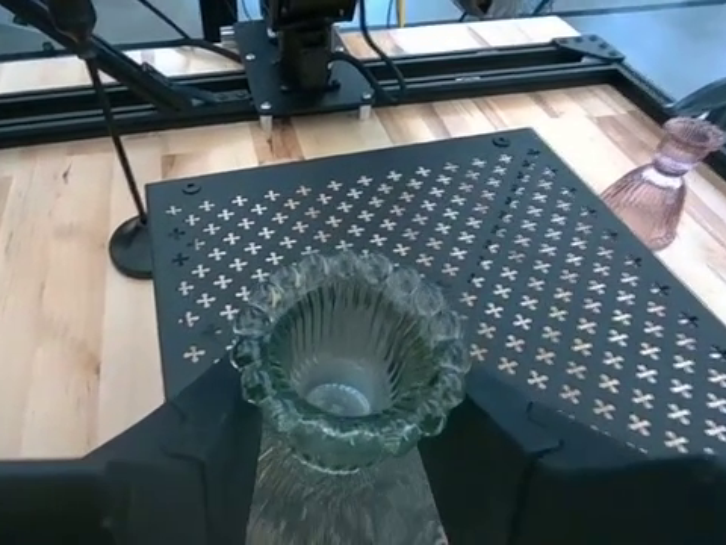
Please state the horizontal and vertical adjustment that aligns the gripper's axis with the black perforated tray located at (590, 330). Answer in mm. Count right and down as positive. [106, 32]
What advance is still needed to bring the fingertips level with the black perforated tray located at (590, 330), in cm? 7.7
